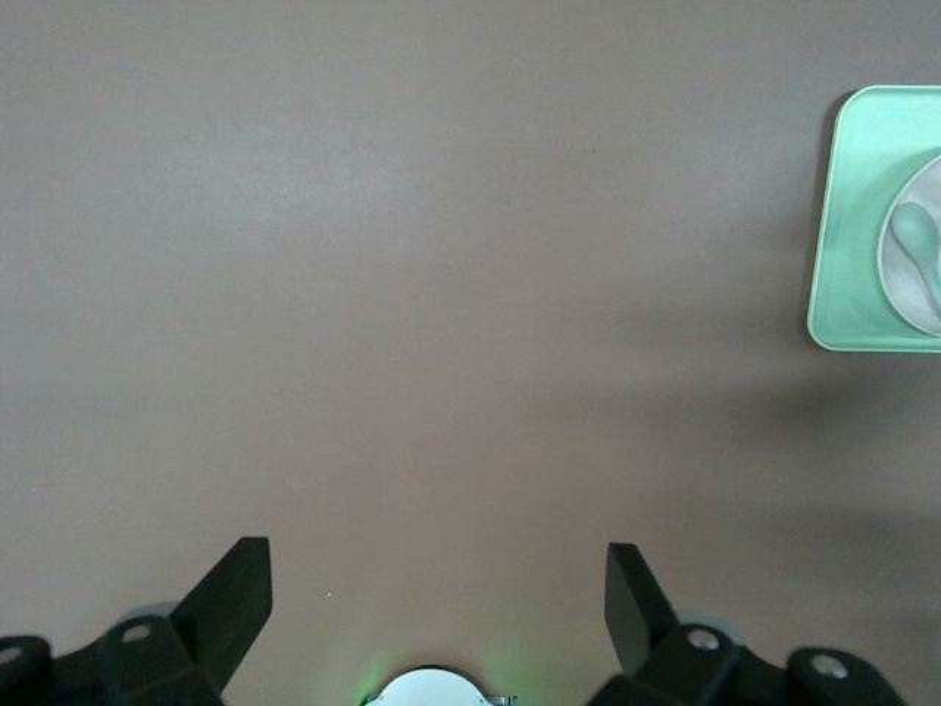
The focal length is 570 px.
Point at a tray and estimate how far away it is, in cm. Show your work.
Pixel: (887, 133)
Edges: (874, 86), (874, 350)
Size in pixels = 350 − 86 = 264 px
Real size ≈ 27.0 cm
Depth = focal length × real size / size in pixels = 570 × 27.0 / 264 = 58.3 cm
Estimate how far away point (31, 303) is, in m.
0.63
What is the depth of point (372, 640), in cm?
71.4
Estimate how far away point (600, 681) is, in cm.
71.8
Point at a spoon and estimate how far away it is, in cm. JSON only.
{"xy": [913, 224], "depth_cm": 56.9}
